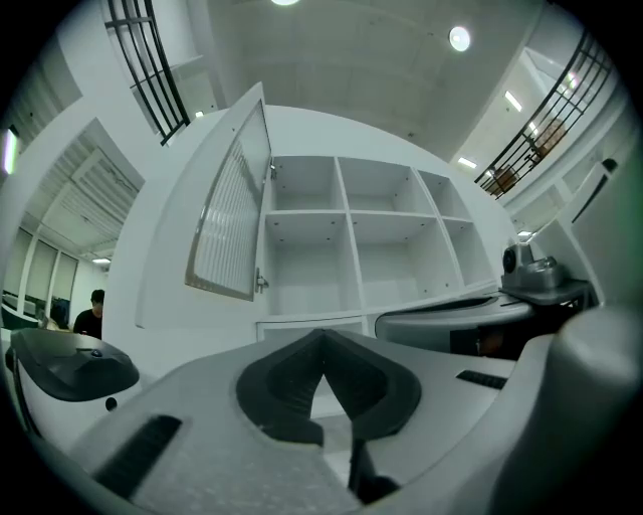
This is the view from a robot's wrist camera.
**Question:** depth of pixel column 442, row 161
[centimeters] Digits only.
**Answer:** 122.9

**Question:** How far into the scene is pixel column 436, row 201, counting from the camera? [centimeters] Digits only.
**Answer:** 78.1

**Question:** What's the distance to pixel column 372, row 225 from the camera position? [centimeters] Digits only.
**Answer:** 56.7

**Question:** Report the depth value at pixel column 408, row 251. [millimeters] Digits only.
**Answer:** 726

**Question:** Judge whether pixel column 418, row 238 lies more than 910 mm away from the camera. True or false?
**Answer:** false

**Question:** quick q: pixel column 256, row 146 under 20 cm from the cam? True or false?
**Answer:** false

